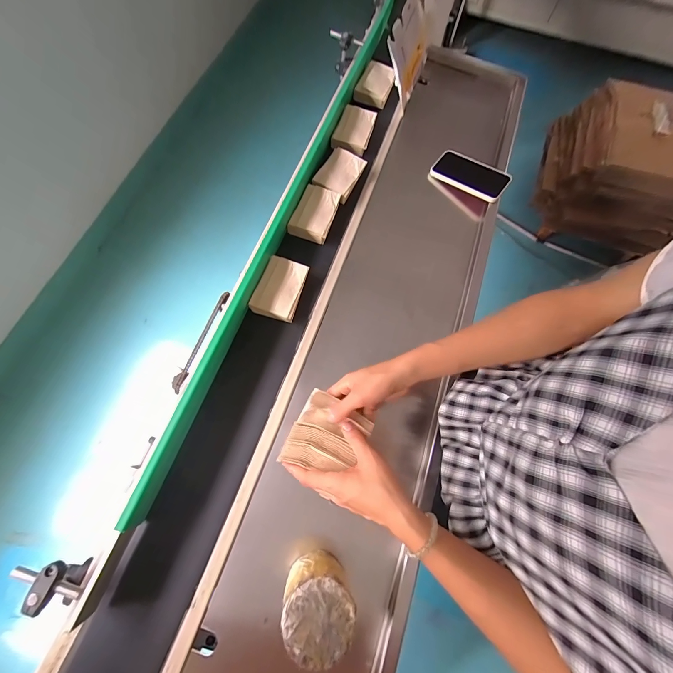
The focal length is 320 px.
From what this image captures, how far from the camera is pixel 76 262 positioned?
1374 millimetres

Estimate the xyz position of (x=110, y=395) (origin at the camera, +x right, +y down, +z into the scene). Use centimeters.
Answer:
(-113.1, 29.4, 158.6)

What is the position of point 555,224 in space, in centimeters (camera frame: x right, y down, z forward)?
(108.1, -55.3, 157.1)

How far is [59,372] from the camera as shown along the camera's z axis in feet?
4.709

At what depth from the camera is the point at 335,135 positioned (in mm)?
685

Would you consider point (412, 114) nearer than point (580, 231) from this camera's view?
Yes

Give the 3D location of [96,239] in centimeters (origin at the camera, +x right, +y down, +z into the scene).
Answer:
(-104.5, -42.2, 138.4)

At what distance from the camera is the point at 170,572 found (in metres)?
0.443

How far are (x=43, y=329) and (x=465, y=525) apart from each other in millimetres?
1738

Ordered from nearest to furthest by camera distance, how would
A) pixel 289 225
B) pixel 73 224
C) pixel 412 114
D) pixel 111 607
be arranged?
pixel 111 607 < pixel 289 225 < pixel 412 114 < pixel 73 224

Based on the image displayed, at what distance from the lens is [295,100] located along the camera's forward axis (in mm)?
1267

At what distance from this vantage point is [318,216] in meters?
0.602

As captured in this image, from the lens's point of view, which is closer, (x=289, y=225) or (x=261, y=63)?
(x=289, y=225)

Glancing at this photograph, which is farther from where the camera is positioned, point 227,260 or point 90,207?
point 227,260

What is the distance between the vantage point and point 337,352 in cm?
104.7

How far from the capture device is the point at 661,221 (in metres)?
1.443

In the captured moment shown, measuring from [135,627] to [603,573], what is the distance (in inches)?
20.99

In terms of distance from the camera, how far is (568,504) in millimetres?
218

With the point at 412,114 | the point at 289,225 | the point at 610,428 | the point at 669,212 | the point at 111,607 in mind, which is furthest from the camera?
the point at 669,212

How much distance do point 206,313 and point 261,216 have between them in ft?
2.066

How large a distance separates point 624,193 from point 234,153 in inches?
67.88

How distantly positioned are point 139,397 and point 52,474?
553mm

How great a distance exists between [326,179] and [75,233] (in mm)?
1197
